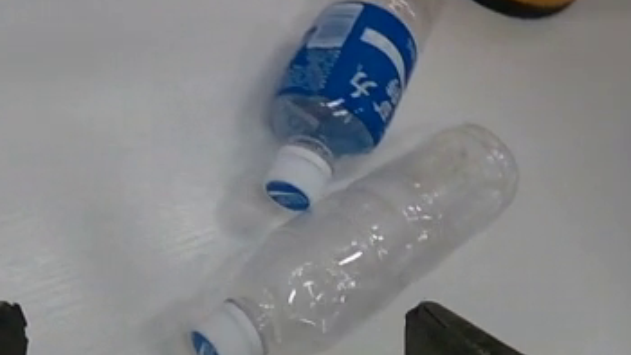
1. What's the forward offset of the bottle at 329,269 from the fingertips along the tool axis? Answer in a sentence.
The fingertips would draw even with the bottle at 329,269 after a forward move of 0.115 meters.
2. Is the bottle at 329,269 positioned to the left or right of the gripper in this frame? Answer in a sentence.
The bottle at 329,269 is positioned to the gripper's right.
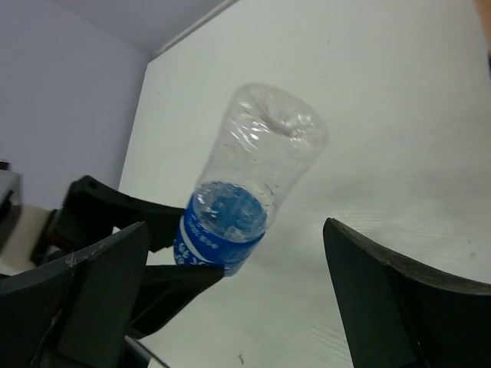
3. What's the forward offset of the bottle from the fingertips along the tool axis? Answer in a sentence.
The fingertips would draw even with the bottle after a forward move of 0.055 meters.
